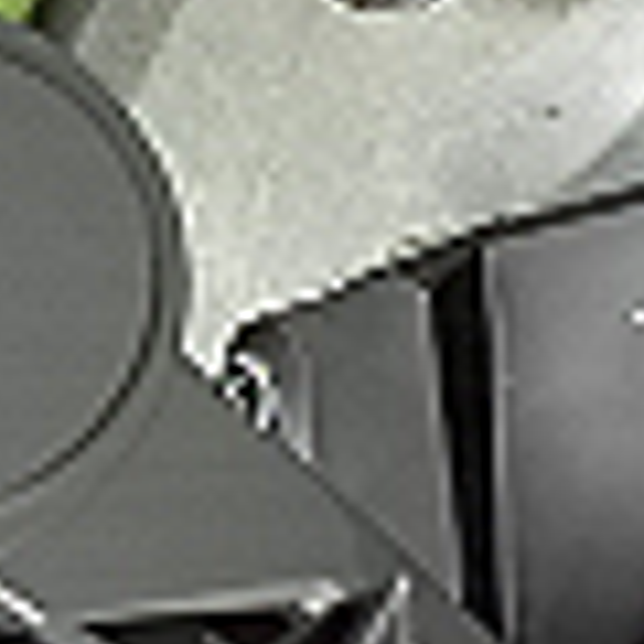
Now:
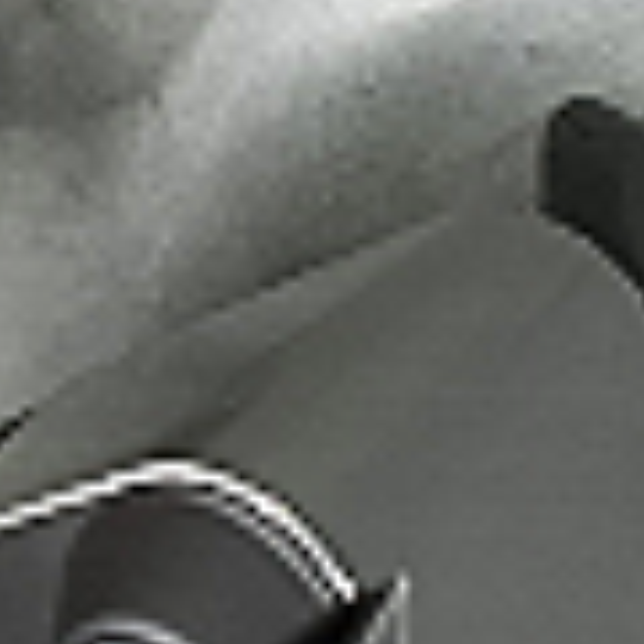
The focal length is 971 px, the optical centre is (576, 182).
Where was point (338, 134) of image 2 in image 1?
out of view
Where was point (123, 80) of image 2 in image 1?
out of view
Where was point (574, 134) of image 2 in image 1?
out of view
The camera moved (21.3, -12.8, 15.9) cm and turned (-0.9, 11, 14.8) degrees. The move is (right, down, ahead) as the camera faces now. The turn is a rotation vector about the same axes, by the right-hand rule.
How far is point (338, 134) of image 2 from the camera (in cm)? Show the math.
Same point in image 1: out of view, so can't triangulate
Depth ≈ 48.9 cm
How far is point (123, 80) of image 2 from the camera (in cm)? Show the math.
Same point in image 1: out of view, so can't triangulate
Depth ≈ 54.2 cm
